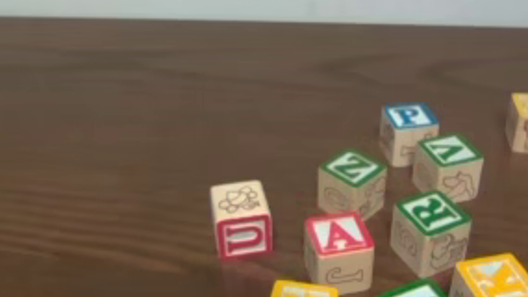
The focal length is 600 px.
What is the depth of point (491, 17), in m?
0.59
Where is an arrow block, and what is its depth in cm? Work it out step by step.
Position in the image: (338, 240)
Edge pixels: (339, 214), (339, 290)
Span in pixels = 290 − 214 = 76 px
Real span ≈ 3.8 cm
Distance from the camera = focal length × real span / span in pixels = 600 × 3.8 / 76 = 30.0 cm
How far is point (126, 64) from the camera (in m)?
0.56
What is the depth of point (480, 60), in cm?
52.8
